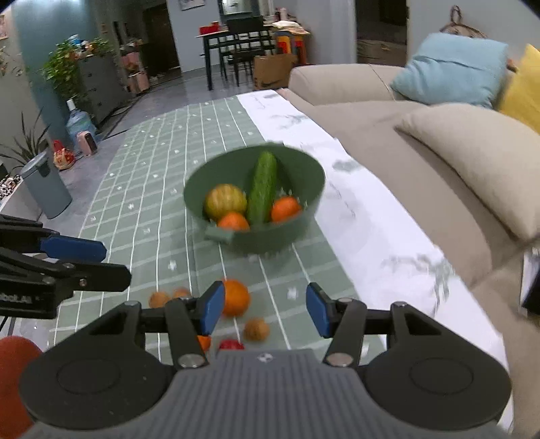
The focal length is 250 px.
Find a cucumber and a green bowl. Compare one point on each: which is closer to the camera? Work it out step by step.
Cucumber: pixel (263, 187), depth ≈ 36.5 cm
Green bowl: pixel (270, 240), depth ≈ 28.9 cm
Depths: 28.9 < 36.5
Closer to the camera: green bowl
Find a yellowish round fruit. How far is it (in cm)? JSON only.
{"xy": [225, 201], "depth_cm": 34.7}
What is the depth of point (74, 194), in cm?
140.5
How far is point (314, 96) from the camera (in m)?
0.807
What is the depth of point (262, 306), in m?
0.287
